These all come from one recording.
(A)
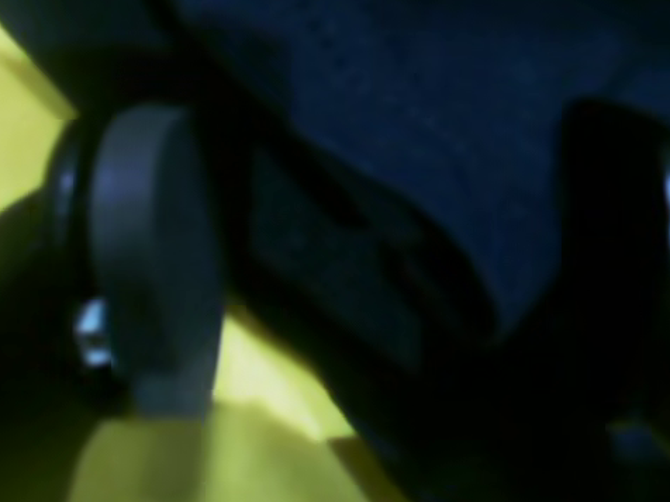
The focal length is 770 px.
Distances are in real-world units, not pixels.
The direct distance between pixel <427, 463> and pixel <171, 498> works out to 4.6 cm.
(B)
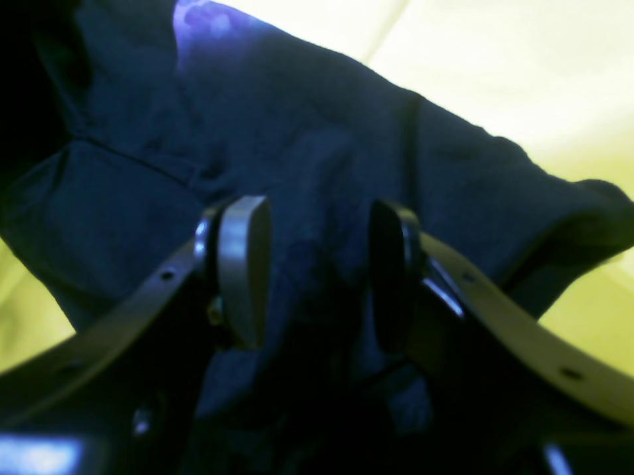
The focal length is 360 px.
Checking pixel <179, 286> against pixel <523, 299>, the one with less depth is pixel <179, 286>.
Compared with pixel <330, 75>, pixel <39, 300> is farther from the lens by 5.9 cm.
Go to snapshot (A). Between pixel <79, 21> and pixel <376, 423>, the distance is 7.2 cm.
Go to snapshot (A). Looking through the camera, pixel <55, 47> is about 10.0 cm away.
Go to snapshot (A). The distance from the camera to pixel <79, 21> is 9.9 cm.
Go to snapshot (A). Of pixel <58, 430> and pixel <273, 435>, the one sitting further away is pixel <273, 435>.
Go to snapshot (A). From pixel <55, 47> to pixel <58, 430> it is 4.8 cm.
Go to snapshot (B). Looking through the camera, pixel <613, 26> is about 15.9 cm away.
